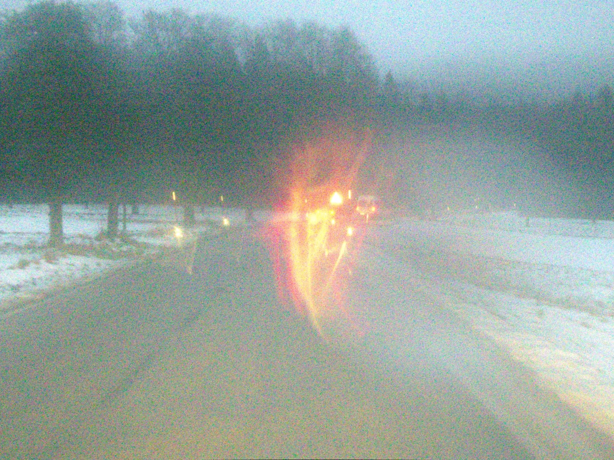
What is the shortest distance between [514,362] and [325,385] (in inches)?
100

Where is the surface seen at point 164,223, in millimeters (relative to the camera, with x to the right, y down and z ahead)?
(-5688, -254, 52525)

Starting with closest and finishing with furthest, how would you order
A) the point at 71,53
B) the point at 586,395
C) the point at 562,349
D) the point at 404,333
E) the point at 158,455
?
the point at 158,455, the point at 586,395, the point at 562,349, the point at 404,333, the point at 71,53

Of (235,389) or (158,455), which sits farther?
(235,389)

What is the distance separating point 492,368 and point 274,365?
7.10 feet

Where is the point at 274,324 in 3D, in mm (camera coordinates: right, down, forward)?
(-431, 1256, 17543)

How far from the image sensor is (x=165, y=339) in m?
15.4

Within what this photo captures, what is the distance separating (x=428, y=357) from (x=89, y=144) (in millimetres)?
28769

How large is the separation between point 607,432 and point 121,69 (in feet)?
146

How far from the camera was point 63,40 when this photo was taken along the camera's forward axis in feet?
131

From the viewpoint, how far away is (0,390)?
11166 millimetres

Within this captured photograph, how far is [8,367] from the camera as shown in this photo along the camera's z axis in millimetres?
12815

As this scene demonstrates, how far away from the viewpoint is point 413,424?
31.0 ft

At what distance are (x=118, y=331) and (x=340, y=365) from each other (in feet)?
14.1

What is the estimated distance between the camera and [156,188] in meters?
51.4

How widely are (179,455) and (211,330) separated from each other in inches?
315

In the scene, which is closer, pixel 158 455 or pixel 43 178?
pixel 158 455

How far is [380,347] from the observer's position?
1452 centimetres

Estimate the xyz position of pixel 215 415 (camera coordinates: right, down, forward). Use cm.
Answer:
(-68, 137, 978)

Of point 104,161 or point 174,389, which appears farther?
point 104,161

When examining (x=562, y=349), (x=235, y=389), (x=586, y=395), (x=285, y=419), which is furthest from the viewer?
(x=562, y=349)

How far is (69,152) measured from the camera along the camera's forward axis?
140ft

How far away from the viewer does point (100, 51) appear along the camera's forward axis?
139 feet
